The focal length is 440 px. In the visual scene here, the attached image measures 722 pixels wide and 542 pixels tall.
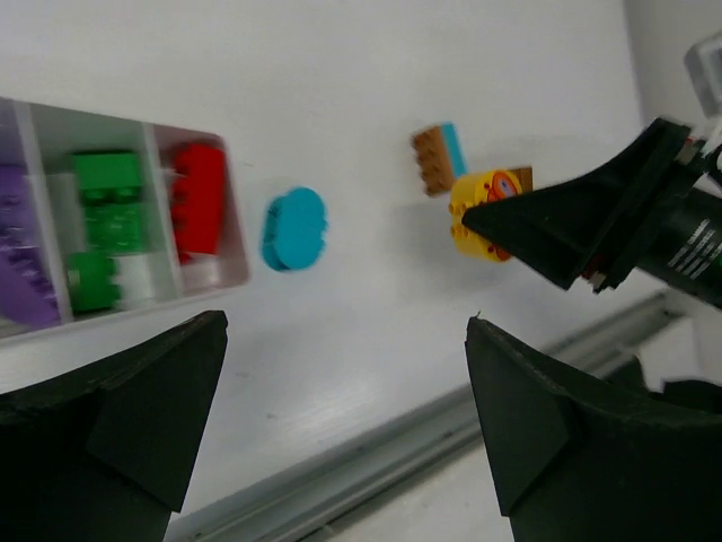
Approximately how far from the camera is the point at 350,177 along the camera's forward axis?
394mm

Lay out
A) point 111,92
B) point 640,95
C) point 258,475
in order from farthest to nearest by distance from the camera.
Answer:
point 640,95 → point 258,475 → point 111,92

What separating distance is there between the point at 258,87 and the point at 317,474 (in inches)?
12.50

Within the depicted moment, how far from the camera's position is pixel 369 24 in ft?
1.369

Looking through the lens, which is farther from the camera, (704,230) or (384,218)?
(384,218)

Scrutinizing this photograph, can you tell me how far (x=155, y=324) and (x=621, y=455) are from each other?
0.978ft

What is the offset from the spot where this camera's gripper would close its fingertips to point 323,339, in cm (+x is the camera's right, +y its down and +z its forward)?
(-2.5, 3.7, 22.1)

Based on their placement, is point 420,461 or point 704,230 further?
point 420,461

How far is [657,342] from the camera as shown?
66.7 cm

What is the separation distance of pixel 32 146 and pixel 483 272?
406mm

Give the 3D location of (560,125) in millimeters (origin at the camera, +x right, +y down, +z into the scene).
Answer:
(262, -196, 579)

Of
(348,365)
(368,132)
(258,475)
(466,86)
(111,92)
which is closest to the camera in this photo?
(111,92)

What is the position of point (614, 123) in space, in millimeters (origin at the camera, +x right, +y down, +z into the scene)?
(379, -226, 657)

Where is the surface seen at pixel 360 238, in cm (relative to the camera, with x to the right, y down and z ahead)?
(-0.1, -3.2, 39.6)

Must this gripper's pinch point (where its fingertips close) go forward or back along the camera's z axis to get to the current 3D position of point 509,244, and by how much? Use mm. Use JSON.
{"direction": "forward", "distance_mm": 129}

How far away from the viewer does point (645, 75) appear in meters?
0.719

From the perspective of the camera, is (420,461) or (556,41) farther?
(556,41)

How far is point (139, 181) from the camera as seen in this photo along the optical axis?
0.830 ft

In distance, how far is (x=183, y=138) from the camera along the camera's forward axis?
248mm

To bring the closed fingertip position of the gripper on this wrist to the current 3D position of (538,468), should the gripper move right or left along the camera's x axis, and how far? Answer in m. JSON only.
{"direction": "right", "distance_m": 0.041}

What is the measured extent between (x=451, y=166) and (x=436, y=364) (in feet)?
0.629

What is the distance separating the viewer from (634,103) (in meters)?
0.696

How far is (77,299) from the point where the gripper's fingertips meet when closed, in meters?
0.168

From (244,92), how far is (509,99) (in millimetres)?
329

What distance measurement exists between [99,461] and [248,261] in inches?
7.68

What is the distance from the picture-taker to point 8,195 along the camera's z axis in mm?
226

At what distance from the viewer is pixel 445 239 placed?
45.3 cm
